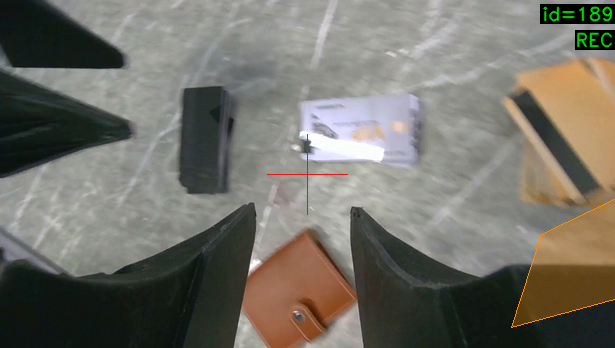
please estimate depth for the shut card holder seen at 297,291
Roughly 29.0cm.

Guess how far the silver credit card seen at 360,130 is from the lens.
27.1cm from the camera.

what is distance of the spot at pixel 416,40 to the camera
About 27.2cm from the camera.

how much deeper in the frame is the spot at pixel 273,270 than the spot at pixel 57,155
Depth difference is 10.7cm.

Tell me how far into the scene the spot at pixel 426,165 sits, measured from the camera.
It's about 26.8cm away.

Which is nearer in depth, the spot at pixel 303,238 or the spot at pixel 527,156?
The spot at pixel 527,156, I think.

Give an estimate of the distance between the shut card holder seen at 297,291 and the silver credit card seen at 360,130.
My estimate is 15.7cm.

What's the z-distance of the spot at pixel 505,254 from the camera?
Somewhere near 24.6cm.

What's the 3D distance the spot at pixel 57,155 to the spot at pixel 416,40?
Just about 28.1cm.

